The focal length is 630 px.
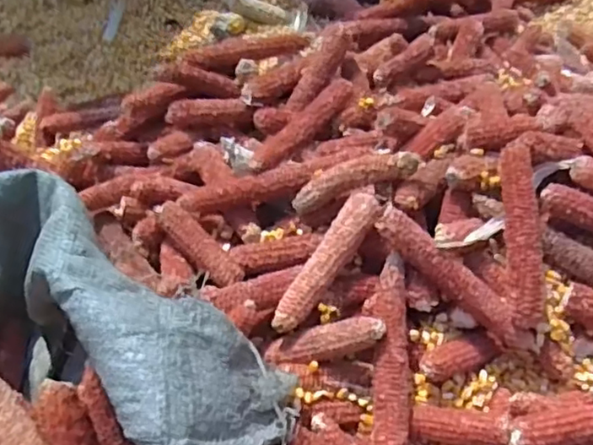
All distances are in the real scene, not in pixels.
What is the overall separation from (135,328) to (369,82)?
0.467 meters

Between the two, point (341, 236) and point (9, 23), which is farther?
point (9, 23)

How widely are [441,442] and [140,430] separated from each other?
24.1 centimetres

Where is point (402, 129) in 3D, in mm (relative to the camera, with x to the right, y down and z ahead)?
(101, -88, 592)

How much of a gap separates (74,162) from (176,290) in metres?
0.242

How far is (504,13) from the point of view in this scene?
3.171ft

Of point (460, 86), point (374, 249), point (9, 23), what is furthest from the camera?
point (9, 23)

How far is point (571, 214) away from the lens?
0.528m

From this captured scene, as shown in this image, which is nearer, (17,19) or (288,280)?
(288,280)

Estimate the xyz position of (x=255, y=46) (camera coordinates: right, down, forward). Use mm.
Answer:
(-52, -225, 806)

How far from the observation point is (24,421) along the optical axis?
1.513 feet

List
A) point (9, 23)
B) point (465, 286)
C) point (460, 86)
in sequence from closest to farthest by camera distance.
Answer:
1. point (465, 286)
2. point (460, 86)
3. point (9, 23)

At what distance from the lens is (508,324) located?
518 mm

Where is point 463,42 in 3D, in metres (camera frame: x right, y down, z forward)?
(0.232, -0.250, 0.867)

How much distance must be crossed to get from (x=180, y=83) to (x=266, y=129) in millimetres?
121

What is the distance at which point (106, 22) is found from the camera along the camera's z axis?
3.554ft

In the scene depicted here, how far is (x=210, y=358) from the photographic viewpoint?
0.448 meters

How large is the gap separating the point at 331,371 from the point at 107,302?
20.0 cm

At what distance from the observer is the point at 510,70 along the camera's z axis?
2.782 feet

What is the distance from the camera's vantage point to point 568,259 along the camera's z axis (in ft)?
1.748

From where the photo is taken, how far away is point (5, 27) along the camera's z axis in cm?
107.3

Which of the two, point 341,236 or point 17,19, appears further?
point 17,19

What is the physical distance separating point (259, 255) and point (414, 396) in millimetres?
196
